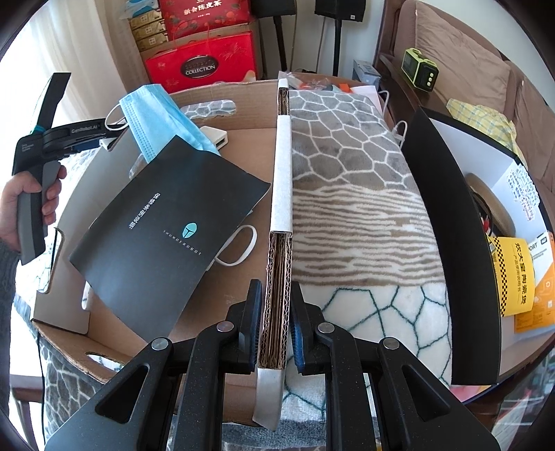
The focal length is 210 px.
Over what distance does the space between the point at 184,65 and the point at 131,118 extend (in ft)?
1.635

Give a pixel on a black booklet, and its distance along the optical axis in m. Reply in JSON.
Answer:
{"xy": [167, 226], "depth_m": 0.128}

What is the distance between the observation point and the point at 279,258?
0.300 feet

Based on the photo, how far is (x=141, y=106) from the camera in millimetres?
149

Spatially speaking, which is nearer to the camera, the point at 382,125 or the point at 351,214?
the point at 351,214

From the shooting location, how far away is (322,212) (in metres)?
0.168

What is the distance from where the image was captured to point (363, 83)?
0.582 meters

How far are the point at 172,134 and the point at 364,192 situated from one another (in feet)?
0.593

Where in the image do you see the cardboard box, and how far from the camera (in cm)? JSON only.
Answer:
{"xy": [249, 153], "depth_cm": 20.1}

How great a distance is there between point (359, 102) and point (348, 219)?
0.696 feet

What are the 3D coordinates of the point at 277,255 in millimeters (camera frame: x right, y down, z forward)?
(2, 11, 92)

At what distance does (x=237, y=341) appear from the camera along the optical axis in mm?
73

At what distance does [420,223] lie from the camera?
15.7 centimetres

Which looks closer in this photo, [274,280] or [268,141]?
[274,280]

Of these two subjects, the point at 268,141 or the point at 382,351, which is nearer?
the point at 382,351

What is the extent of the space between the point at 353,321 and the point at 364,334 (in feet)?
0.040

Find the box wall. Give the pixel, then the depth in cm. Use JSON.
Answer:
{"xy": [283, 194], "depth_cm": 9.8}

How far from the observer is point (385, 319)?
0.123 metres

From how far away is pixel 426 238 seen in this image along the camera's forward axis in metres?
0.149

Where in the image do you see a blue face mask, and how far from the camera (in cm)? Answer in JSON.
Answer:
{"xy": [160, 118], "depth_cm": 15.9}

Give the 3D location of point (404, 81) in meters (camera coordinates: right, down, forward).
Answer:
(0.356, -0.398, 0.385)
